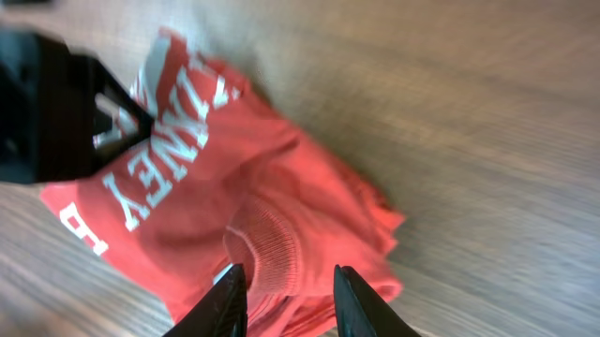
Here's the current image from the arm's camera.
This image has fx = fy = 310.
Determine how far the end effector tips are from the red garment located at (228,193). Report lengths in centimeters. No need to be exact.
Answer:
approximately 12 cm
